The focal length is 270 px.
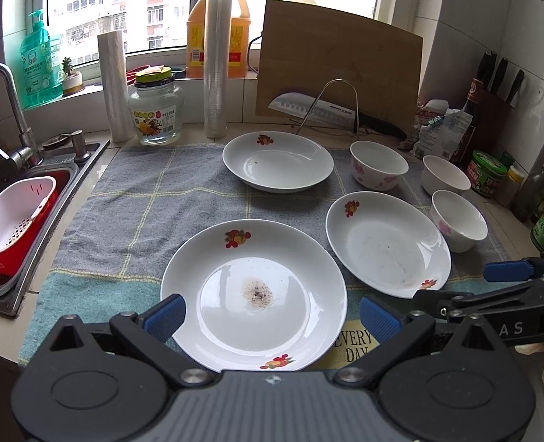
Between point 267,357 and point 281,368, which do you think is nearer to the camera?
point 281,368

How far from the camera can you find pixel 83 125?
52.0 centimetres

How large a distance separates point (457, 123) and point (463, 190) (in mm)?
216

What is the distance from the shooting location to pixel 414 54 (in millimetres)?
444

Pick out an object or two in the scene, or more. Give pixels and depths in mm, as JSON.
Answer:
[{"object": "stained plate", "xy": [255, 297], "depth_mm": 266}, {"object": "checked towel", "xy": [139, 207], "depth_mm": 354}]

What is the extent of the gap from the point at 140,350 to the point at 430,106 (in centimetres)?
71.0

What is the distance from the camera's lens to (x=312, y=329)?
23.9cm

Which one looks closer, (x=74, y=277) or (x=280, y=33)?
(x=74, y=277)

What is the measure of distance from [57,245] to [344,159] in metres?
0.513

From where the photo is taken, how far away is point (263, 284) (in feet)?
0.913

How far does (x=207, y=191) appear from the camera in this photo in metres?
0.376

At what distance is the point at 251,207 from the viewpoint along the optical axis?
1.225ft

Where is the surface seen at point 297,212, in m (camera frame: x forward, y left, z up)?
(0.375, -0.036, 0.012)

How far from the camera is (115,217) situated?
0.335 metres

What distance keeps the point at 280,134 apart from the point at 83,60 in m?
0.623

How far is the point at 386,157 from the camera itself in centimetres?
45.6

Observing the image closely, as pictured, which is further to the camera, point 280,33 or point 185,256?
point 280,33

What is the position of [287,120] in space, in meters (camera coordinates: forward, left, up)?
(0.592, -0.036, 0.232)
